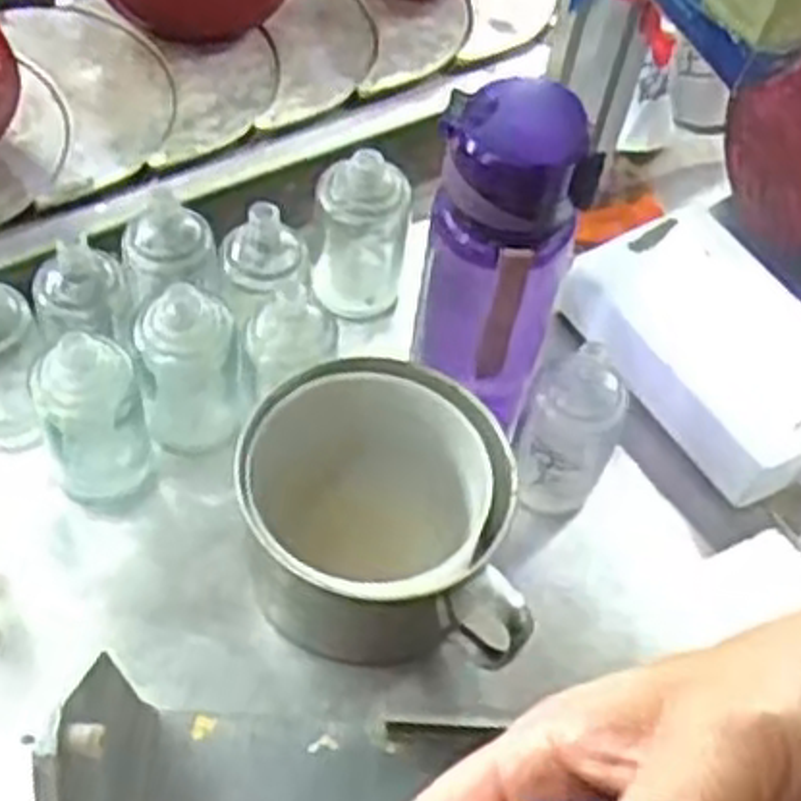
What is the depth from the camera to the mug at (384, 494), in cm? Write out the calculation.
Edge pixels: (382, 358), (382, 667)
True size parallel to the image plane ≈ 16.2 cm
Size in pixels = 667 − 358 = 309 px
Focal length ≈ 1270 px
Depth = focal length × true size / size in pixels = 1270 × 16.2 / 309 = 66.6 cm
